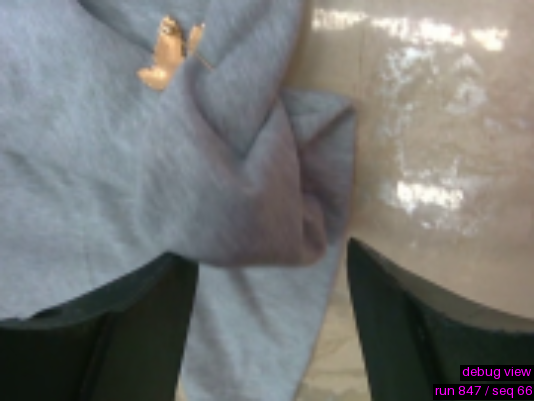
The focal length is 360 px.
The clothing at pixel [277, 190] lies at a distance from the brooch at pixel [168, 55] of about 76 mm.
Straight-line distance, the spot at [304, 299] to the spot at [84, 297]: 140 mm.
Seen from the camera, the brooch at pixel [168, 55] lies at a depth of 154 mm.
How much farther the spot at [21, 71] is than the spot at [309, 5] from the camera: 30 mm.
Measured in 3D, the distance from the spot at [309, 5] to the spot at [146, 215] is 110 mm.
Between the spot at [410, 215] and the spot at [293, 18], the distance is 106 mm.
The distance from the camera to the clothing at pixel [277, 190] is 139 mm.
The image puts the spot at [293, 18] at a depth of 142 mm.
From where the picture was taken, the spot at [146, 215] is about 132 mm away.
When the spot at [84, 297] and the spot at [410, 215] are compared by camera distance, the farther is the spot at [410, 215].
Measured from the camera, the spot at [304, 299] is 205 mm away.
